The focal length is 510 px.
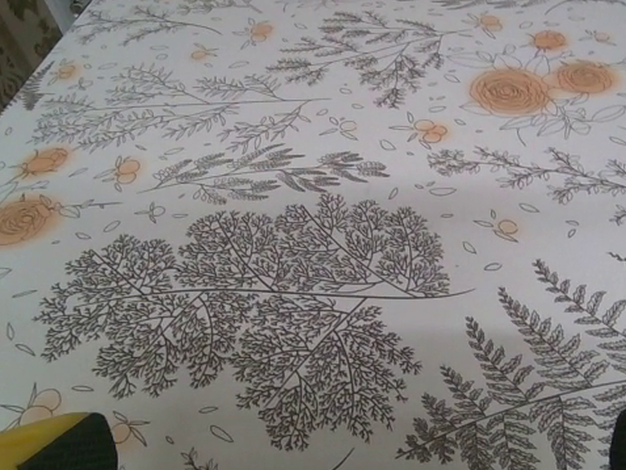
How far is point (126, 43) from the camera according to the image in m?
0.33

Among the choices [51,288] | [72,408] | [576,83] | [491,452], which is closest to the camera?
[491,452]

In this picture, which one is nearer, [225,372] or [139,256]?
[225,372]

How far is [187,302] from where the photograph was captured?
198 millimetres

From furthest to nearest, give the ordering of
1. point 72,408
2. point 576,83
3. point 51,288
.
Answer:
point 576,83 > point 51,288 > point 72,408

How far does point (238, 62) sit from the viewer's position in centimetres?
30.5

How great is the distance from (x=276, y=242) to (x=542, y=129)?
0.14 metres

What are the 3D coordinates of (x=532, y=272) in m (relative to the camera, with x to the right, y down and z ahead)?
(0.083, 0.014, 0.187)

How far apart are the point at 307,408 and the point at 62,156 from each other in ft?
0.61

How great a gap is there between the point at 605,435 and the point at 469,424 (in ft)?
0.13

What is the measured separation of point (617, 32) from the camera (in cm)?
28.3

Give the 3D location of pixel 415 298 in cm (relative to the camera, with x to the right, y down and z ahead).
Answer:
(3.8, 2.3, 18.6)

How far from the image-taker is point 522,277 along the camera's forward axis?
0.19 m

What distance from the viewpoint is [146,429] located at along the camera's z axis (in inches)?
6.57

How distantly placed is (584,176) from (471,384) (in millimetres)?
113

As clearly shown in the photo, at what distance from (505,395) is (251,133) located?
0.17 meters

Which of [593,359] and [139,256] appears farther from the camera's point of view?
[139,256]

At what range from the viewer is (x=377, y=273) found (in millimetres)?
196

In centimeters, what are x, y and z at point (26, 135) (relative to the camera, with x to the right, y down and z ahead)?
(-15.0, -5.2, 28.0)

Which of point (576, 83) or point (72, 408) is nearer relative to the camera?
point (72, 408)

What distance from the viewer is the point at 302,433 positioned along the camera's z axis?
159mm

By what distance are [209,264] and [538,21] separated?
9.55 inches

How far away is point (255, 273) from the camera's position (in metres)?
0.20
